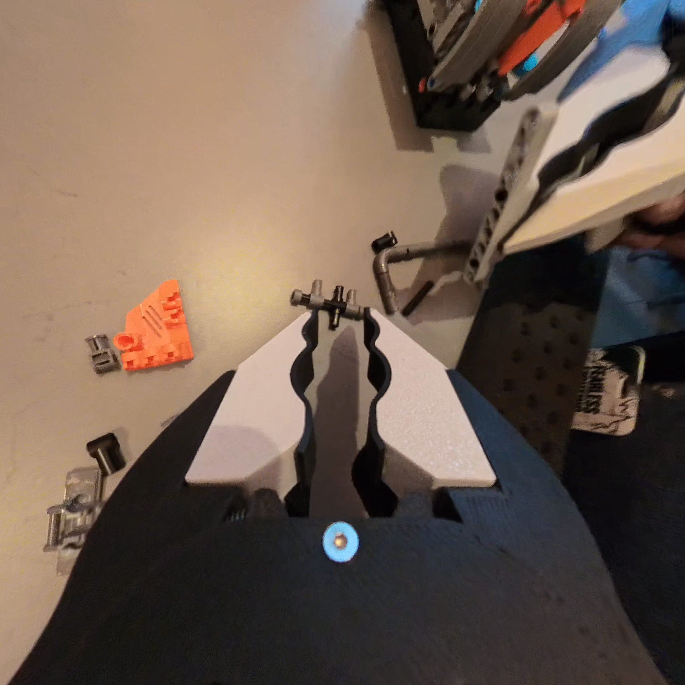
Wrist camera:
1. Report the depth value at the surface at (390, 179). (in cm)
19.2 cm
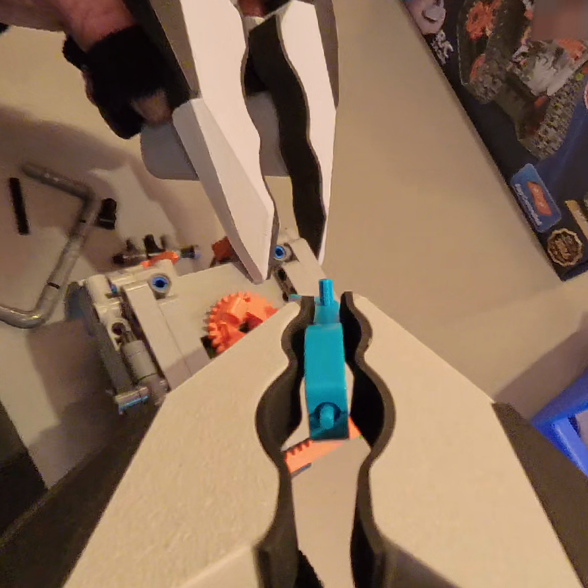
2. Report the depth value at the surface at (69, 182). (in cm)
29.7 cm
